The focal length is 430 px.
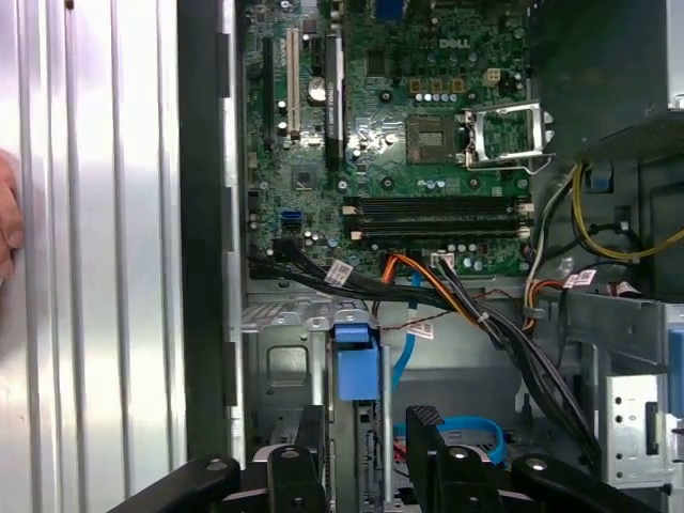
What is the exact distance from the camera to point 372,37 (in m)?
0.368

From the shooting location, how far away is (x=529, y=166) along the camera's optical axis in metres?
0.364

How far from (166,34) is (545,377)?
0.420 meters

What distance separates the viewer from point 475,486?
0.092 meters

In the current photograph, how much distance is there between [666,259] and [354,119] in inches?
11.35

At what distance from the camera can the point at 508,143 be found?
1.218ft

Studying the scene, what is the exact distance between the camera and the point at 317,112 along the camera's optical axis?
1.190ft

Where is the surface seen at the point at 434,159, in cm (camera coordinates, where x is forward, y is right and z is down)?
(36.8, 8.2, -8.9)

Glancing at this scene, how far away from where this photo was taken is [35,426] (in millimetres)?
373

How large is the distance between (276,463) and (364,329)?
4.89 inches

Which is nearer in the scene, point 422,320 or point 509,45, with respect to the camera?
point 422,320

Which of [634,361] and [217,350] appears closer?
[217,350]

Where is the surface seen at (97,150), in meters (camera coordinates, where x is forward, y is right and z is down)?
(0.376, -0.217, -0.101)

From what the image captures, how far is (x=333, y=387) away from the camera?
22.8cm

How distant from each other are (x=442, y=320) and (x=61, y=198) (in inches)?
14.22

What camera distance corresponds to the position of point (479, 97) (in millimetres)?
370

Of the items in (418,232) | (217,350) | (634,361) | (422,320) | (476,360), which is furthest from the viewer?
(476,360)

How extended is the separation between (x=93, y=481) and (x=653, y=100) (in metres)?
0.513

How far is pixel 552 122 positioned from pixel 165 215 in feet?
1.117

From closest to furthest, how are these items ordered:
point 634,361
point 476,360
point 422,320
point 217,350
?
1. point 217,350
2. point 634,361
3. point 422,320
4. point 476,360

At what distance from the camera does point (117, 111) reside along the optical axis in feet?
1.235

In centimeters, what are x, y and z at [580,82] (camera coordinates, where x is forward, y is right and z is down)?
(30.8, 17.7, -13.3)

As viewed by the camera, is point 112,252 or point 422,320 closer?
point 422,320
